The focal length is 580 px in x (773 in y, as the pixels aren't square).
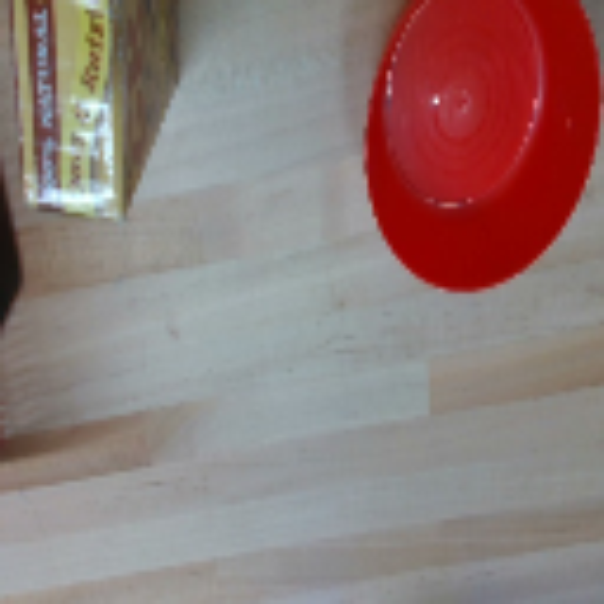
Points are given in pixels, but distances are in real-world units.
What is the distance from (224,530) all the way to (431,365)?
0.17 m

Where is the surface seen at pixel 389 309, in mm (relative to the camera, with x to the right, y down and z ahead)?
(53, 4, 358)

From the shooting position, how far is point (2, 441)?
0.38 meters

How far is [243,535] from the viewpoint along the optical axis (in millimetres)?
414

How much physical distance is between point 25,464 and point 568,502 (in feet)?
1.20

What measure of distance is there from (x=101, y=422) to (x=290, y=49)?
0.704ft

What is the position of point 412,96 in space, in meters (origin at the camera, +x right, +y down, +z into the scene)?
(0.060, -0.083, 0.317)

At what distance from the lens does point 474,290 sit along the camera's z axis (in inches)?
12.29

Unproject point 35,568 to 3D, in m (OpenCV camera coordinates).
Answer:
(-0.188, 0.141, 0.413)

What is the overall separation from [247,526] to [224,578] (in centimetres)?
3.8

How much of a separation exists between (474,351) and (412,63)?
0.461ft

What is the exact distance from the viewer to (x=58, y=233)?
13.39 inches

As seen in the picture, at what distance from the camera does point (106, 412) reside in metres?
0.38

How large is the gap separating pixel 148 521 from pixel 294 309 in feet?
0.51

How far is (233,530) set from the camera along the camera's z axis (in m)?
0.41

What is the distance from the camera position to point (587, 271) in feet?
1.16

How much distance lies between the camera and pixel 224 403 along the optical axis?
379 millimetres

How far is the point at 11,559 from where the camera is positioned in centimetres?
40.9
